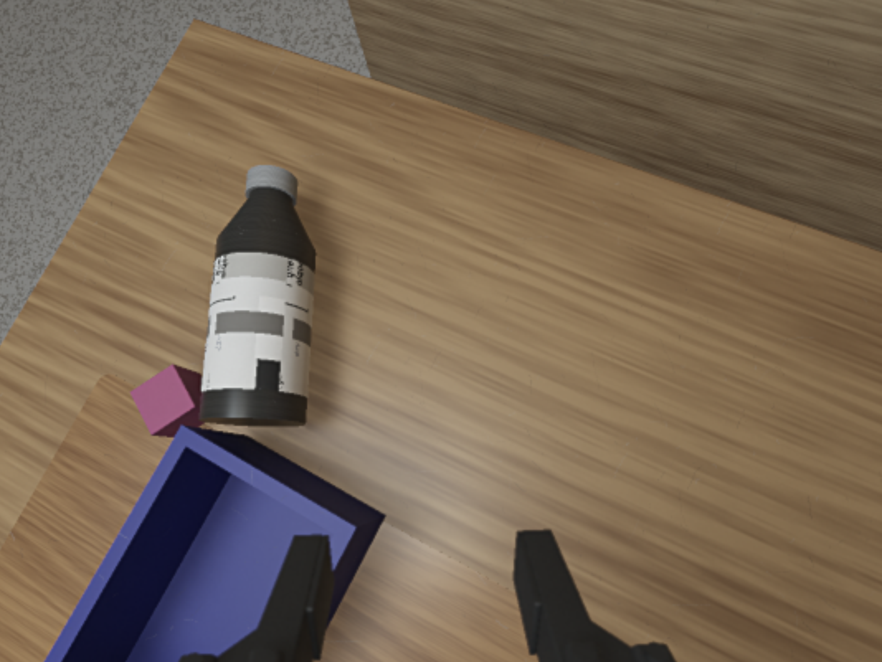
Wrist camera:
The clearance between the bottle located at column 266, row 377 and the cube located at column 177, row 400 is 7 millimetres.
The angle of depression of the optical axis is 74°.
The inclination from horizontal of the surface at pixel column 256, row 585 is 0°.
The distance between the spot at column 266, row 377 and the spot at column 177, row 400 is 67 millimetres.
